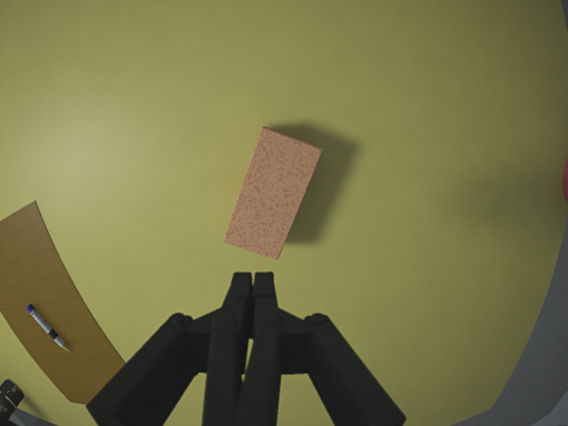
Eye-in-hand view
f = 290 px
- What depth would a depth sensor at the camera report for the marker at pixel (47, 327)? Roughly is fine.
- 30 centimeters
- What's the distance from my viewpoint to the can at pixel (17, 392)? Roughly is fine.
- 37 centimeters
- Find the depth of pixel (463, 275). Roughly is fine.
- 28 centimeters
